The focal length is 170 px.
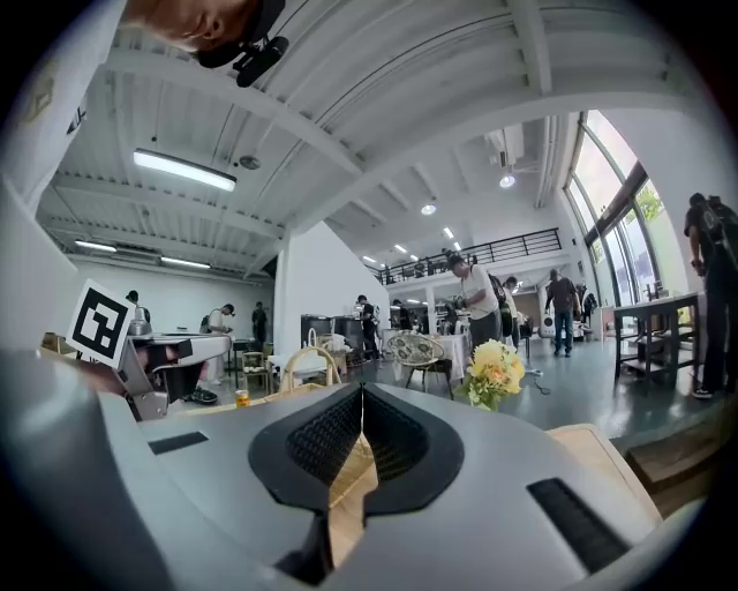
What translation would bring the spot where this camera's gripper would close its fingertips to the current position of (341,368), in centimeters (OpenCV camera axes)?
(-38.6, 110.9, 257.8)

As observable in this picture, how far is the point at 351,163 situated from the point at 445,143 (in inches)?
35.12

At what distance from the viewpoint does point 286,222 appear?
2.573 meters

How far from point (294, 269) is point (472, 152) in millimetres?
5402

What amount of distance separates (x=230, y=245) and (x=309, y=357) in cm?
304.2

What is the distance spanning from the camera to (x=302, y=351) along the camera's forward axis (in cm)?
36.8

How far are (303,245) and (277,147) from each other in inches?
58.37

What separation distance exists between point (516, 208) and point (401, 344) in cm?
607.9

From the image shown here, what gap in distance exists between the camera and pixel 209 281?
352.0cm

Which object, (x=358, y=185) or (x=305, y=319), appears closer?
(x=358, y=185)

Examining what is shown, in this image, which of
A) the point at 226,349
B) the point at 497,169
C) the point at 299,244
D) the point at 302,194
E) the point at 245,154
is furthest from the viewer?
the point at 497,169

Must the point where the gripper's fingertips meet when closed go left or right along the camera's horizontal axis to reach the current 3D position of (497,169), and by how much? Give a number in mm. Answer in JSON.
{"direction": "right", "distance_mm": 3933}

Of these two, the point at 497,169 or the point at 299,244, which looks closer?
the point at 299,244

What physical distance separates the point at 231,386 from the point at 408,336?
3.331 metres

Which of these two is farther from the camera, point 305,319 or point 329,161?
point 305,319

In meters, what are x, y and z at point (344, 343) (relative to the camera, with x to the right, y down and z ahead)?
(-0.295, 0.623, 2.277)

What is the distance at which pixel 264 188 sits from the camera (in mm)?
1803

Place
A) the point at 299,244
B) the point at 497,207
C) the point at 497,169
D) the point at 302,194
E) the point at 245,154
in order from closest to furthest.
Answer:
the point at 245,154
the point at 302,194
the point at 299,244
the point at 497,169
the point at 497,207

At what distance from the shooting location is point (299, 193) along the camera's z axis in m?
1.995

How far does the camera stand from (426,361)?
141.1 centimetres

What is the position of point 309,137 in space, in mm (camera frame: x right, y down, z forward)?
(-481, -1350, 1138)

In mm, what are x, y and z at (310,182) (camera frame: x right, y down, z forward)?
(-673, -1383, 1846)

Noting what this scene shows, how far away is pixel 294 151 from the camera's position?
1374 millimetres

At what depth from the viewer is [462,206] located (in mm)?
5204

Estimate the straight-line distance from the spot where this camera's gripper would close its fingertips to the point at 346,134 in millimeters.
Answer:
1975

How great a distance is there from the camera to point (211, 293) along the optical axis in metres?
3.539

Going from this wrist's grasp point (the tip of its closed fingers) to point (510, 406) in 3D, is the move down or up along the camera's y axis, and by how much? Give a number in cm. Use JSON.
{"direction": "down", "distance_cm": 96.6}
